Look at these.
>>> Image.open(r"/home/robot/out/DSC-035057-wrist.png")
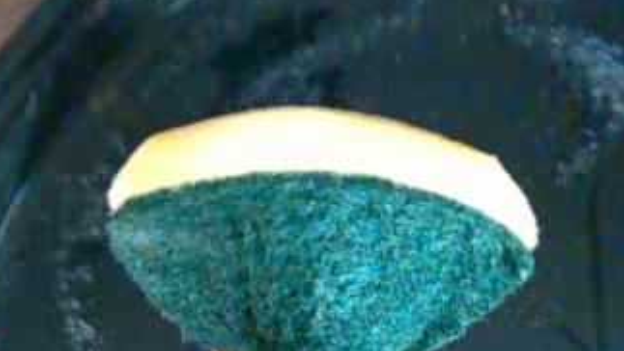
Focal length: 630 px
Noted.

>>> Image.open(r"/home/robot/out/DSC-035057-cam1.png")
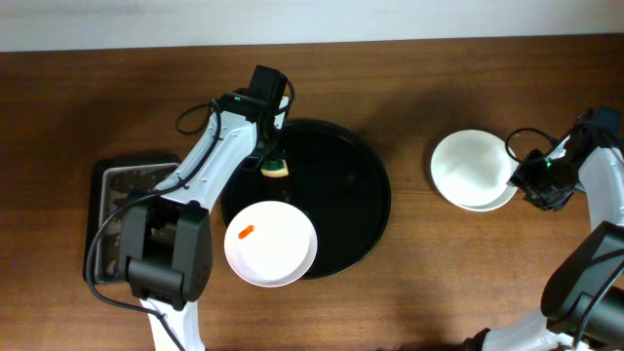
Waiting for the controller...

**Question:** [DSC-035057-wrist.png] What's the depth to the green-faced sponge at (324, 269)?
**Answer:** 8.1 cm

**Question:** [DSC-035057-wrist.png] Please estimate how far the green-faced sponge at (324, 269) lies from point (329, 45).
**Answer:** 8.8 cm

